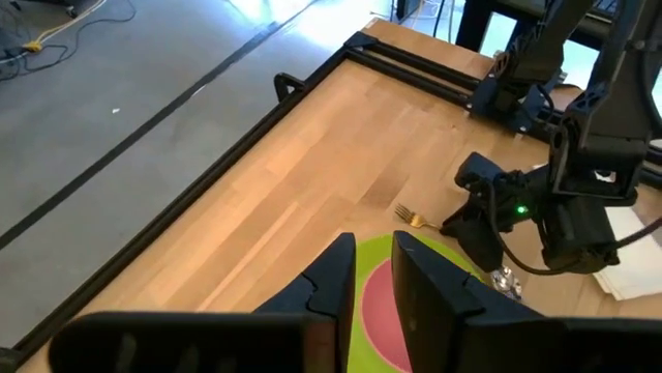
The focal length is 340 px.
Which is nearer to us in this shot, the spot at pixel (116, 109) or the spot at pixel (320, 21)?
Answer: the spot at pixel (116, 109)
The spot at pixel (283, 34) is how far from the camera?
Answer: about 2.08 m
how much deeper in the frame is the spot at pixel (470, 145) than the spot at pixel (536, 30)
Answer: about 0.15 m
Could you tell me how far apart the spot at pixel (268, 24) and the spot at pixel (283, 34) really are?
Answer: about 0.16 m
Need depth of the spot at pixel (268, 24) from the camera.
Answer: about 2.15 m
